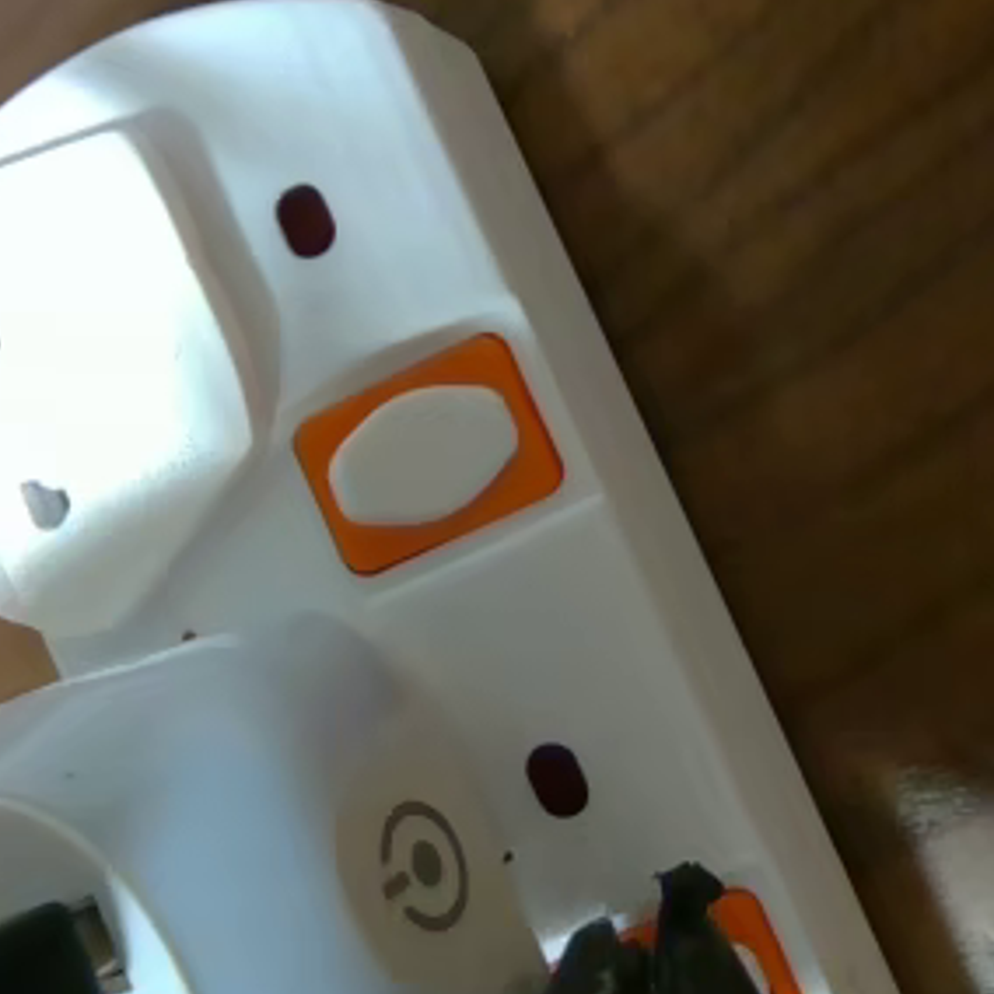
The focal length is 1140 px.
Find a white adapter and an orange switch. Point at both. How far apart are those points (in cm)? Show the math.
White adapter: pixel (253, 411), depth ~ 10.1 cm
Orange switch: pixel (425, 460), depth ~ 10.2 cm
Difference in the image plane ~ 1.6 cm
Depth difference = 10.2 - 10.1 = 0.1 cm
Straight-line distance = sqrt(difference in the image plane**2 + depth difference**2) = sqrt(1.6**2 + 0.1**2) = 1.6 cm
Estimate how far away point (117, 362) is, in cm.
10.5
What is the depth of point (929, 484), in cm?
10.6
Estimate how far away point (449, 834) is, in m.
0.086
